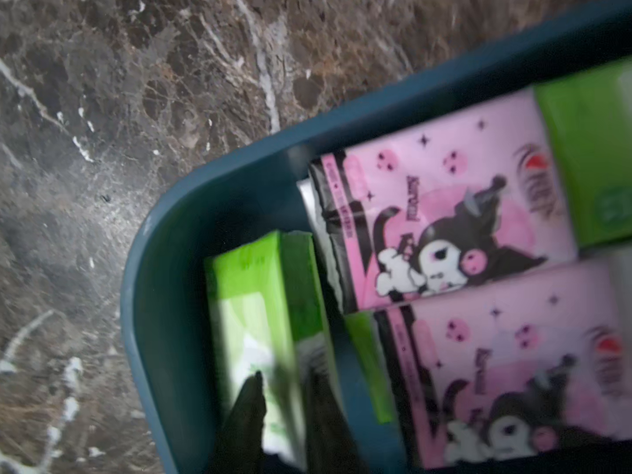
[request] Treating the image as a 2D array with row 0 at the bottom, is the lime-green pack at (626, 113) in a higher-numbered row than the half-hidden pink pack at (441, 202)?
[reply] Yes
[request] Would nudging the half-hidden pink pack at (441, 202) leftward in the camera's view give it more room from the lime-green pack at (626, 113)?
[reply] Yes
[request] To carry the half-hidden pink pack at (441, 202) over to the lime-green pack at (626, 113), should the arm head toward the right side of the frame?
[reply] Yes
